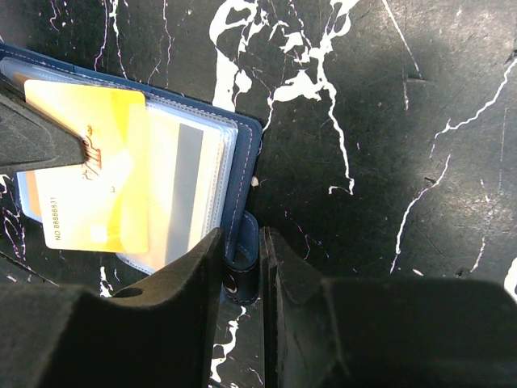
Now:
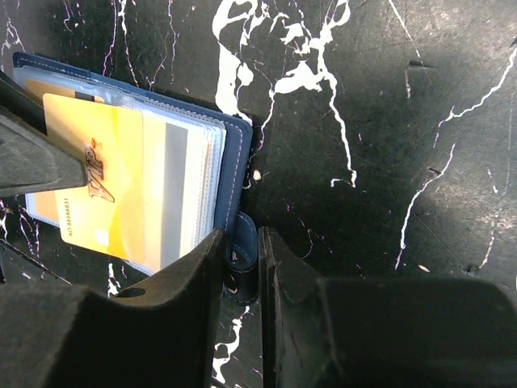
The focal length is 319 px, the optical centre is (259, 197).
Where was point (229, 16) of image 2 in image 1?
[227, 22]
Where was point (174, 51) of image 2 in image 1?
[170, 55]
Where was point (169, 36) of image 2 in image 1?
[164, 40]
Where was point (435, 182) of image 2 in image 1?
[431, 191]
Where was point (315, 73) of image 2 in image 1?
[314, 82]
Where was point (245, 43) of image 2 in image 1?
[243, 49]
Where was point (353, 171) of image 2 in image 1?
[351, 179]
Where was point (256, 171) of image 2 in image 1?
[254, 178]
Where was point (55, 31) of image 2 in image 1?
[40, 30]
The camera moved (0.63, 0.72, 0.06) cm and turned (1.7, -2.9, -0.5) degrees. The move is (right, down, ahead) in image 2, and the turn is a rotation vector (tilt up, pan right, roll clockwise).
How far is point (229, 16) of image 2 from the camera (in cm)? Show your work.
Same point in image 1: (227, 22)
Lens distortion: small
With the camera's turn undone = (227, 22) rotated by (-1.7, 2.9, 0.5) degrees = (245, 35)
Parallax in y = 35 - 16 = 19 px
Pixels from centre = 35 - 197 = -162 px
Depth = (focal length · move down - pixels from centre · move ahead) / parallax = (319 · 0.72 - (-162) · 0.06) / 19 = (229.68 - (-9.72)) / 19 = 239.4 / 19 = 12.6 cm
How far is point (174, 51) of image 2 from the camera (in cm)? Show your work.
Same point in image 1: (170, 55)
Lens distortion: small
With the camera's turn undone = (170, 55) rotated by (-1.7, 2.9, 0.5) degrees = (189, 67)
Parallax in y = 67 - 51 = 16 px
Pixels from centre = 67 - 197 = -130 px
Depth = (focal length · move down - pixels from centre · move ahead) / parallax = (319 · 0.72 - (-130) · 0.06) / 16 = (229.68 - (-7.8)) / 16 = 237.48 / 16 = 14.8 cm
